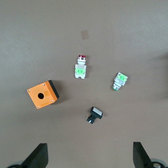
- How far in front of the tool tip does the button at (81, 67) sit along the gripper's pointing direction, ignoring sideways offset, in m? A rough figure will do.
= 0.36
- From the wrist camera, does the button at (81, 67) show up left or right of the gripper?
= left
